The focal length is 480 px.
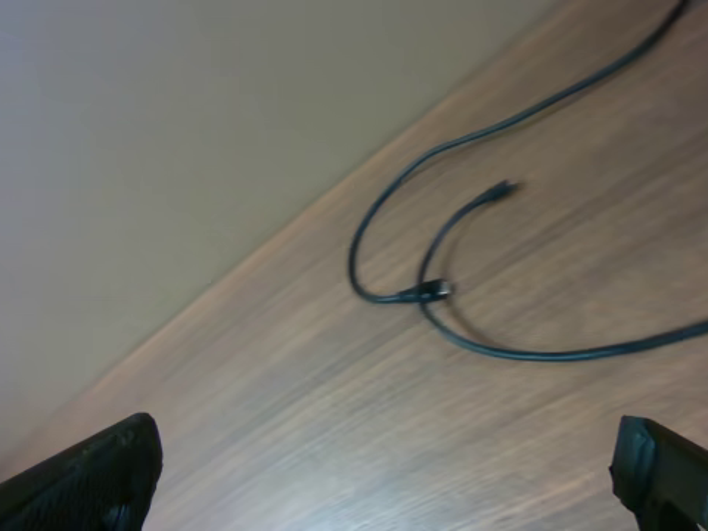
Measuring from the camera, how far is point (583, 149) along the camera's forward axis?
337mm

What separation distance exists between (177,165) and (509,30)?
359 millimetres

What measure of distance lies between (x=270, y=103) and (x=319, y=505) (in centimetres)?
35.8

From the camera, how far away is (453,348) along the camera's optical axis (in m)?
0.327

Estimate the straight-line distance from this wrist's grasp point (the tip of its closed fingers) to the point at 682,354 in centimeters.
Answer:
21.0

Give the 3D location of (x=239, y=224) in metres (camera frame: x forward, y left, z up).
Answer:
(0.566, 0.130, 0.047)

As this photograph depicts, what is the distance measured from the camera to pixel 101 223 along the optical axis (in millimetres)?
539

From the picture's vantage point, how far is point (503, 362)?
29.6 centimetres

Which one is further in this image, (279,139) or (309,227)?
(309,227)

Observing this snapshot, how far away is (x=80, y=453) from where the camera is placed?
0.076 m

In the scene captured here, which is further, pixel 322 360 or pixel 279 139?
pixel 279 139

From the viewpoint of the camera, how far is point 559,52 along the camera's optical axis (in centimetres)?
40.6

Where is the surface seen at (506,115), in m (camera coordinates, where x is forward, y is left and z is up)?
(0.410, -0.135, 0.132)

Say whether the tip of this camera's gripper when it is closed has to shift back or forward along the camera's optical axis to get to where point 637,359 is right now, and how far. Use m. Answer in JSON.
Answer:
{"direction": "forward", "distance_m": 0.149}

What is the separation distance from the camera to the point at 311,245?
20.23 inches

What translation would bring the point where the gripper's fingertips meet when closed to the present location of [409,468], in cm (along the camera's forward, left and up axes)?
(21.0, -2.8, -9.6)

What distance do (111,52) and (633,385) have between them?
468 mm

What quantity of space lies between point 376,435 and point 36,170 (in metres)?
0.416

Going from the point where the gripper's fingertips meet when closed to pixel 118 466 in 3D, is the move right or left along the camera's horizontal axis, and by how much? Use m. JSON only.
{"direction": "left", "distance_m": 0.047}

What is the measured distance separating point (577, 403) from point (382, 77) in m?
0.352

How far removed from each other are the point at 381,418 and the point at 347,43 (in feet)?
1.088

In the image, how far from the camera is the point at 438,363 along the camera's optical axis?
33.0 centimetres

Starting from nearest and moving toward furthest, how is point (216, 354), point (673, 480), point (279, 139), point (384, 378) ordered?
1. point (673, 480)
2. point (384, 378)
3. point (279, 139)
4. point (216, 354)

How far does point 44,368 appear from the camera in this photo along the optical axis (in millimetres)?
682

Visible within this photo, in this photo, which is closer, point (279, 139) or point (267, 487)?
point (267, 487)

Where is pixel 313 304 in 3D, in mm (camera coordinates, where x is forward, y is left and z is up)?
(461, 37, -37)

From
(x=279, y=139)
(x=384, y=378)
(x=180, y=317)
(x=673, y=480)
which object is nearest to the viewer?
(x=673, y=480)
